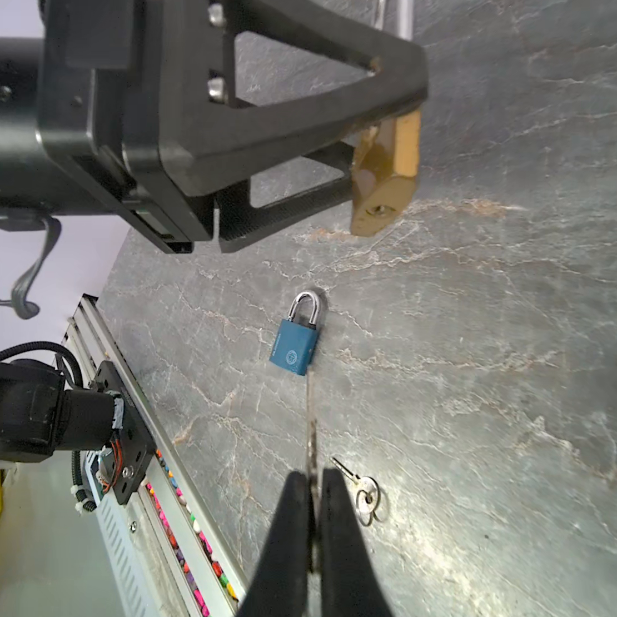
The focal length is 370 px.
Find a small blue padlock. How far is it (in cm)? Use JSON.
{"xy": [295, 338], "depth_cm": 29.5}
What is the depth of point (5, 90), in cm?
11.1
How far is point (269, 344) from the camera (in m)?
0.332
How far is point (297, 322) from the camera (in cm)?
31.8
